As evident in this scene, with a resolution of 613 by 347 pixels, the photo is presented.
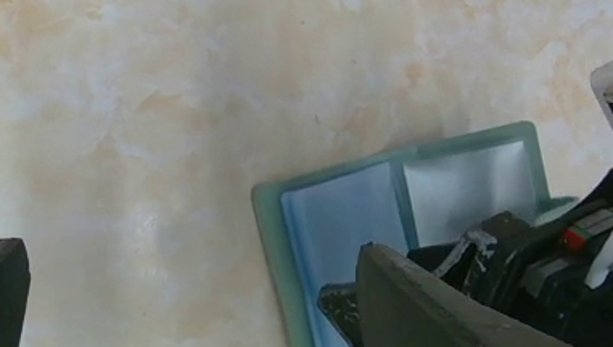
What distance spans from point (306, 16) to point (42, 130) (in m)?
0.150

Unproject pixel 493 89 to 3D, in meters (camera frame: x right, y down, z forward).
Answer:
(0.107, -0.050, 0.434)

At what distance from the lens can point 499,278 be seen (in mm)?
243

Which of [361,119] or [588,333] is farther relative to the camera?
[361,119]

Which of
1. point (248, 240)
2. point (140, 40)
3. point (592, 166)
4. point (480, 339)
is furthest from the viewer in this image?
point (592, 166)

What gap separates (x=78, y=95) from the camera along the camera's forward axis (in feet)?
0.942

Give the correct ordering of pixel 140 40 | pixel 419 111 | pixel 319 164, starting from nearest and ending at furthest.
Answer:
pixel 140 40
pixel 319 164
pixel 419 111

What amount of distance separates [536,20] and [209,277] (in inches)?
10.81

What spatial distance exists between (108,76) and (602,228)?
0.199m

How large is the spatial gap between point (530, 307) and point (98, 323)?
16.7 cm

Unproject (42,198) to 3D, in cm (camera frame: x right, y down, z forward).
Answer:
(-11.0, 1.0, 27.5)

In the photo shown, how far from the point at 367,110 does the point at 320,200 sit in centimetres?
6.2

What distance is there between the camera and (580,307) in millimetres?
244

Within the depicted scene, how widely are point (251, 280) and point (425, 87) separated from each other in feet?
0.501

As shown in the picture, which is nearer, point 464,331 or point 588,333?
point 464,331

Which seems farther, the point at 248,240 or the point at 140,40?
the point at 248,240

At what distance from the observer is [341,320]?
0.316 metres

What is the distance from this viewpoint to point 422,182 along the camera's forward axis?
0.380 m

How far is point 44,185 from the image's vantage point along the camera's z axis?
0.906 feet

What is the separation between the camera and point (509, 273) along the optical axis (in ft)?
0.792

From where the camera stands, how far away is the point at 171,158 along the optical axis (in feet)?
1.019

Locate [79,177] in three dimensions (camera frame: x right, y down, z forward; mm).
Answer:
(-97, 2, 285)

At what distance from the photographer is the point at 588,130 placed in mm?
481
